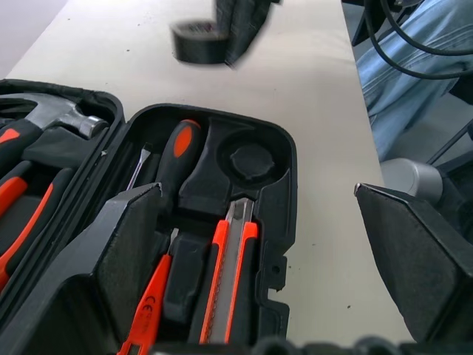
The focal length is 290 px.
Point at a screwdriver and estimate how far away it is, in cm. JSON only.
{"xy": [178, 160], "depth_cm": 21.7}
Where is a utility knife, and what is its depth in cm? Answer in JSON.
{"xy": [229, 278], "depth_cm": 17.4}
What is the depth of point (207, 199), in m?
0.205
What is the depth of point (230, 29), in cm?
20.2
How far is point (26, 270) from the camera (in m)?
0.168
